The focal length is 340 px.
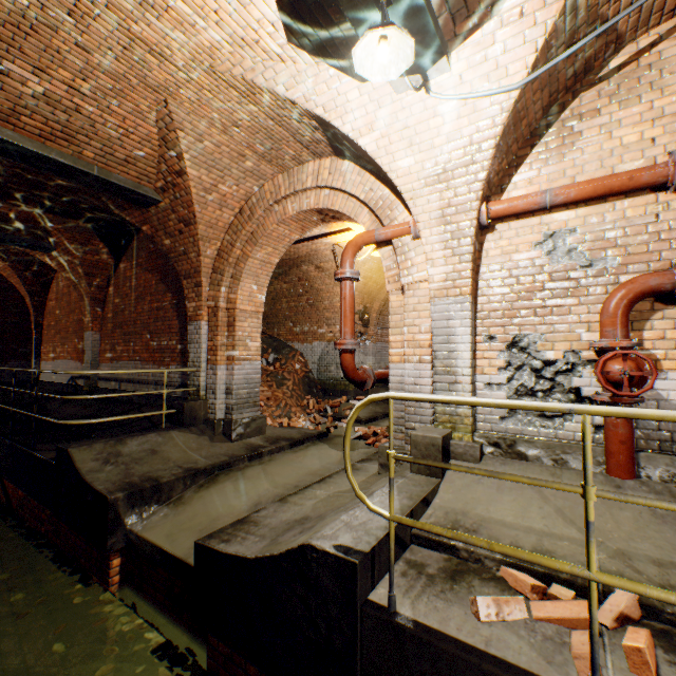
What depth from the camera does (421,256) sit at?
14.0 ft

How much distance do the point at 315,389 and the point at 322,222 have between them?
648cm

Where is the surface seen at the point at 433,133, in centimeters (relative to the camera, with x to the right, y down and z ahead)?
(103, -221, 365)

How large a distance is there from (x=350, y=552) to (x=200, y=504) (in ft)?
9.64

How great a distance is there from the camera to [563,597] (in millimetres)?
2137

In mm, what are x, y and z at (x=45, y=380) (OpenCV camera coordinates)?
(-10153, 1487, 11750)

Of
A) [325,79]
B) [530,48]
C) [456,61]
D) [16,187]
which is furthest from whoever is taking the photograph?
[16,187]

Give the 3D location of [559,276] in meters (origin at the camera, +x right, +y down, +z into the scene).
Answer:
(2.34, -0.65, 3.57)

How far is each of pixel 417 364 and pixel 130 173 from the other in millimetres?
5372

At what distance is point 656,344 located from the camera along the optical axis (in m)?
3.12

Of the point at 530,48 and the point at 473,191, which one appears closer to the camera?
the point at 530,48

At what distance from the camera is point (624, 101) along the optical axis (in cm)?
335

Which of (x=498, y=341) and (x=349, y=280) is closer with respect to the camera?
(x=498, y=341)

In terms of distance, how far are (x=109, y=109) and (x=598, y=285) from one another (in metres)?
6.08

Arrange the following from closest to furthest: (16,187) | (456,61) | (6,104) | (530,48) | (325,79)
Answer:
(530,48)
(456,61)
(325,79)
(6,104)
(16,187)

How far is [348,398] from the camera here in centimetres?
1045

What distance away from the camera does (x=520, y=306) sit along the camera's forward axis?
3.76 metres

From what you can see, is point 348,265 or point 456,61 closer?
point 456,61

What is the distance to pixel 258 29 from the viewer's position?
10.5ft

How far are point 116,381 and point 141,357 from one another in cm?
136

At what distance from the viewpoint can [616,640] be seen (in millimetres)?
1854

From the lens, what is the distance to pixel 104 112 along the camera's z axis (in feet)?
14.2

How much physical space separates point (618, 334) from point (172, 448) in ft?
19.8
